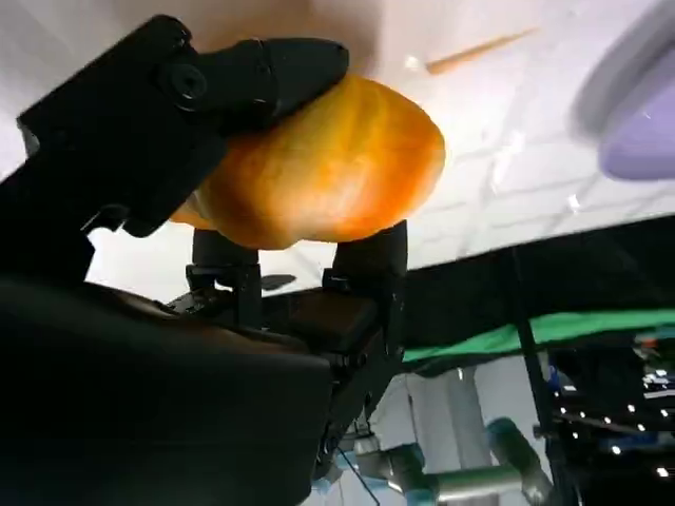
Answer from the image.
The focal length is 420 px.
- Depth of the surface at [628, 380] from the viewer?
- 250.4 cm
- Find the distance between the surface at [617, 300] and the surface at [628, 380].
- 233.4 cm
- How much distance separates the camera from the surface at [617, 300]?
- 69.2 cm
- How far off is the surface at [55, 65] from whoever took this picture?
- 14.8 cm
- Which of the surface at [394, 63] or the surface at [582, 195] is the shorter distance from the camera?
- the surface at [394, 63]
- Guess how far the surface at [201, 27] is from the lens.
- 14.1 cm
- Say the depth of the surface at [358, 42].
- 15.7 cm
